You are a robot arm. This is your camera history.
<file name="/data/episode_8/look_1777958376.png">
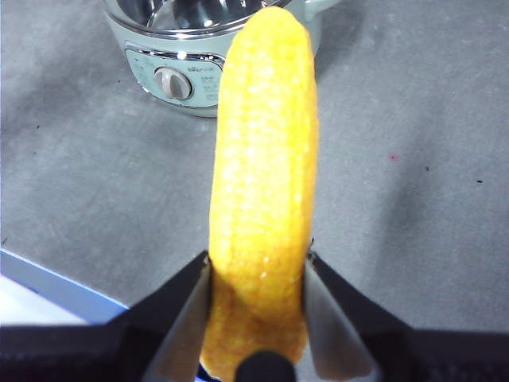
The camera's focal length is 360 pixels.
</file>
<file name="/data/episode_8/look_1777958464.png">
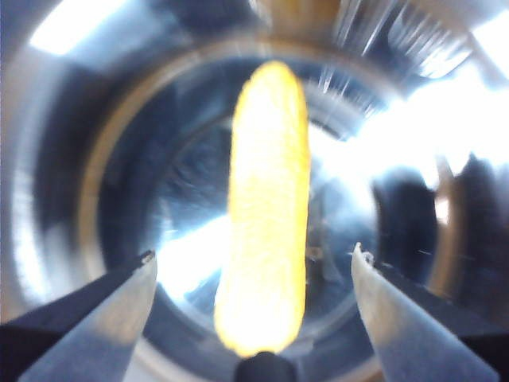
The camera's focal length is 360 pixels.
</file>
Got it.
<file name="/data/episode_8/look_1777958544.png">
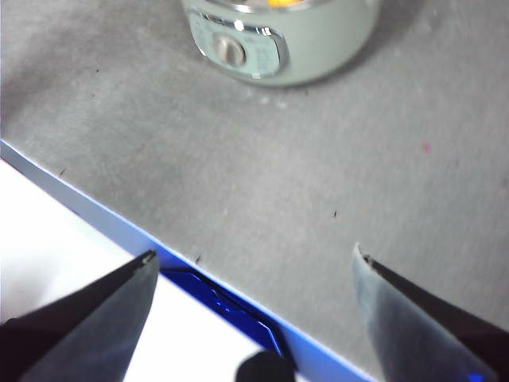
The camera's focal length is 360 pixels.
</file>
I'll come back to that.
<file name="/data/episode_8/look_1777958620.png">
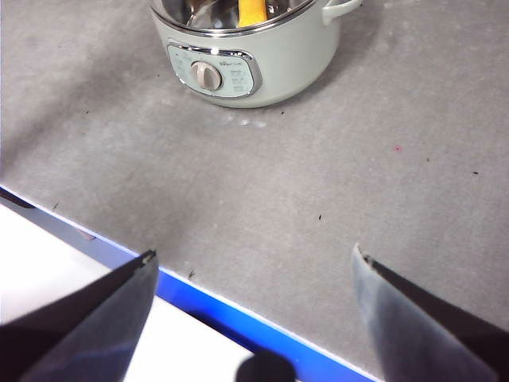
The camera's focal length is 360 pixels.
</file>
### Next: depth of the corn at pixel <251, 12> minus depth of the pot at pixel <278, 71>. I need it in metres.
By about 0.067 m.

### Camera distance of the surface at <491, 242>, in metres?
The depth is 0.373 m.

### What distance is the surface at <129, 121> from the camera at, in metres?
Roughly 0.528 m from the viewpoint.

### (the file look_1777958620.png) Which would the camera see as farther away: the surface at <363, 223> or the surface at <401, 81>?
The surface at <401, 81> is the more distant one.

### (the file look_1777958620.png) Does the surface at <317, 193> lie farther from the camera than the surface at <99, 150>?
Nope

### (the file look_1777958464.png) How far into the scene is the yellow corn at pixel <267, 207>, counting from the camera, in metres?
Looks like 0.169 m.

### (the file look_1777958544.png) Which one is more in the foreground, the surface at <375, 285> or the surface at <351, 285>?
The surface at <375, 285> sits closer.

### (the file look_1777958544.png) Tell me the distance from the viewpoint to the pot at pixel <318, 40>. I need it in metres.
About 0.377 m.

